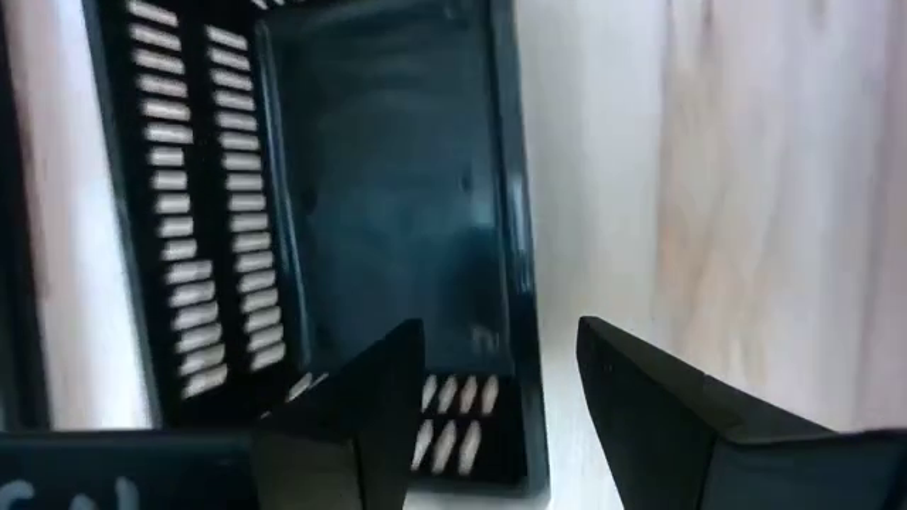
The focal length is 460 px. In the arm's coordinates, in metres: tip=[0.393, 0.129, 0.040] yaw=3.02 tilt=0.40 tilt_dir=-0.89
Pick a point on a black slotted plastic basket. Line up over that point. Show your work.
Black slotted plastic basket: at (367, 184)
Going straight down, the gripper lands at: (529, 305)
Error right in the picture ≈ -0.058 m
Error up in the picture ≈ 0.042 m
Picture right, in the arm's axes = (cos(yaw), sin(yaw)) = (cos(3.02), sin(3.02)) = (-0.993, 0.121)
Picture up, in the arm's axes = (-sin(yaw), cos(yaw)) = (-0.121, -0.993)
Move = error right × picture right + error up × picture up = -0.058 × (-0.993, 0.121) + 0.042 × (-0.121, -0.993) = (0.053, -0.049) m
New position = tip + move = (0.393, 0.129) + (0.053, -0.049) = (0.446, 0.080) m
Distance to move = √(0.053² + (-0.049)²) = 0.072 m
Already lined up (within 0.02 m)? 0.072 ≥ 0.02, so no
